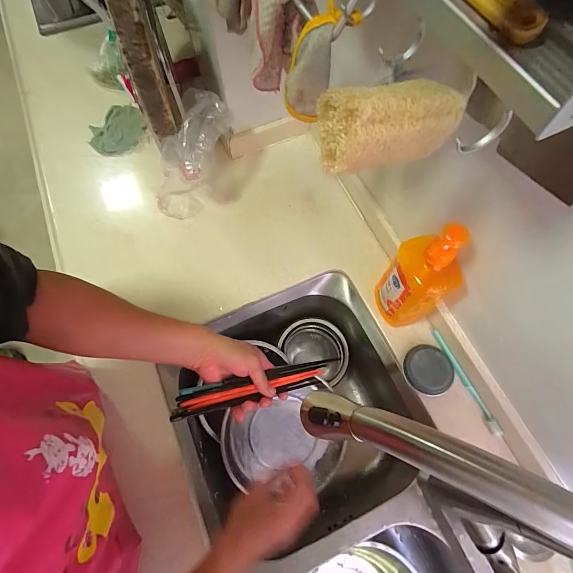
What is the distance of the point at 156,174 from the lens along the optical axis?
73.6 centimetres

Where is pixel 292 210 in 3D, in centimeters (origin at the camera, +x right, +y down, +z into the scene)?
(1.2, -16.2, 72.2)

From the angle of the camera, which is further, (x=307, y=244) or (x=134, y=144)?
(x=134, y=144)

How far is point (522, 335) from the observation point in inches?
24.35

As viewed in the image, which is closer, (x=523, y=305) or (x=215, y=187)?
(x=523, y=305)

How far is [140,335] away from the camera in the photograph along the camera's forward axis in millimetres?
428

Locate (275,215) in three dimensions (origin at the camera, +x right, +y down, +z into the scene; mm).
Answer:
(-24, -151, 719)

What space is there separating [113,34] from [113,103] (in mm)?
149

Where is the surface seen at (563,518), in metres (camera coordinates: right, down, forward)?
(0.150, 0.126, 0.184)

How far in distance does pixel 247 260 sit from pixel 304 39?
0.413 meters

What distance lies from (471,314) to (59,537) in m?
0.669

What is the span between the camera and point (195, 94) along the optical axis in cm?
62.4

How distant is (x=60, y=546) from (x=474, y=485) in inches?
11.76

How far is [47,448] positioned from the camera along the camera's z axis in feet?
0.824

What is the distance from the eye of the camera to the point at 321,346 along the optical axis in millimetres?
718

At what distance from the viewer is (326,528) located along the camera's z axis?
560mm

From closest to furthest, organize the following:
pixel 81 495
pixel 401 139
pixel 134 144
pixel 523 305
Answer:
1. pixel 401 139
2. pixel 81 495
3. pixel 523 305
4. pixel 134 144

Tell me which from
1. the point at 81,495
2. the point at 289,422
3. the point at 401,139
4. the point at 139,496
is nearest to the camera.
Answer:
the point at 401,139

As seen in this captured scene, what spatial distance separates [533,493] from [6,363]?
40.3cm

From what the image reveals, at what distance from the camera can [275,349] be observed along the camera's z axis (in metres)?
0.706

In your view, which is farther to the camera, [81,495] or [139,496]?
[139,496]

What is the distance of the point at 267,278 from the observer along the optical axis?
656 millimetres

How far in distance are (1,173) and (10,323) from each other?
7.015 ft
